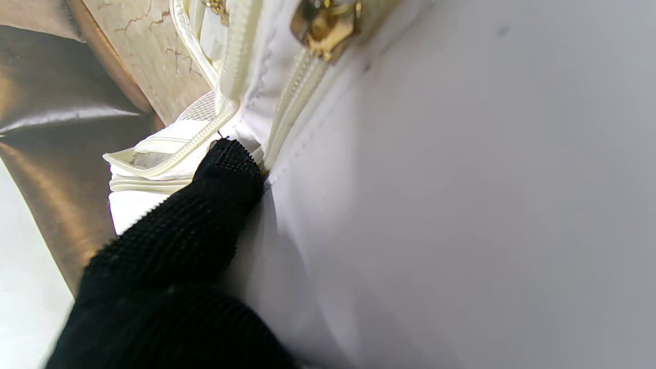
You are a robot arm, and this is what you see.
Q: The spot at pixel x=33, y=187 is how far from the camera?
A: 14.3 inches
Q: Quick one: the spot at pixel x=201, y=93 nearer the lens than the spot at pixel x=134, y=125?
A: yes
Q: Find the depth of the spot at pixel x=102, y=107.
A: 18.8 inches
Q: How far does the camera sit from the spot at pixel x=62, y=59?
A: 19.2 inches
